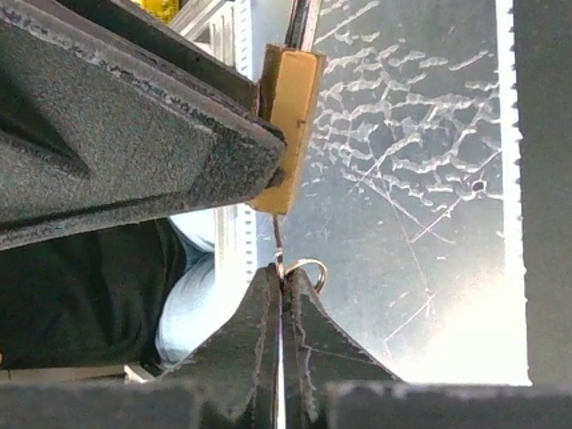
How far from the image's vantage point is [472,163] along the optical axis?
1.172 feet

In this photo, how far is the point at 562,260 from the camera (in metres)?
0.304

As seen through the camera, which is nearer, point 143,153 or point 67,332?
point 143,153

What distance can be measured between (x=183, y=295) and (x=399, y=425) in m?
0.892

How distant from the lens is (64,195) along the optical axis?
0.108 metres

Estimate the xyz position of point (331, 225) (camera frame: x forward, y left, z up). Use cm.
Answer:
(49.8, -3.9, -1.0)

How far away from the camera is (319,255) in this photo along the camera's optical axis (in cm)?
51.7

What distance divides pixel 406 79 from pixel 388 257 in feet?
0.429

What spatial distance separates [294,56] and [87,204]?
47 mm

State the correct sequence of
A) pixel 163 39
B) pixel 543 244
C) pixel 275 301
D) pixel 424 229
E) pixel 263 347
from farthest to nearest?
pixel 424 229 → pixel 543 244 → pixel 163 39 → pixel 275 301 → pixel 263 347

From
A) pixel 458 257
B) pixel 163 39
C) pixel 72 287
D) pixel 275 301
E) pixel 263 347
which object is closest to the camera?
pixel 263 347

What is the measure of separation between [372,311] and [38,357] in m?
0.663

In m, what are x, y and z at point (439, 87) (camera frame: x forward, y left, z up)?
(0.381, -0.101, 0.084)

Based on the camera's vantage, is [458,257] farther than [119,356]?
No

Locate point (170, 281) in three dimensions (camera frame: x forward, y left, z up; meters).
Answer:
(0.930, 0.187, -0.108)

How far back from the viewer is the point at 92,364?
0.939 m

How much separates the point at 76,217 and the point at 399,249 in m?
0.336

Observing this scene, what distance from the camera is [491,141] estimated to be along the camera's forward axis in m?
0.344

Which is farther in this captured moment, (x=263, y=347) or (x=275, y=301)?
(x=275, y=301)

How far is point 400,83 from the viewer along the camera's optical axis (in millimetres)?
415

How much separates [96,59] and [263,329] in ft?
0.175

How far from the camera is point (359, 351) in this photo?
91 mm

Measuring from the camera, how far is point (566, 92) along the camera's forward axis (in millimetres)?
299
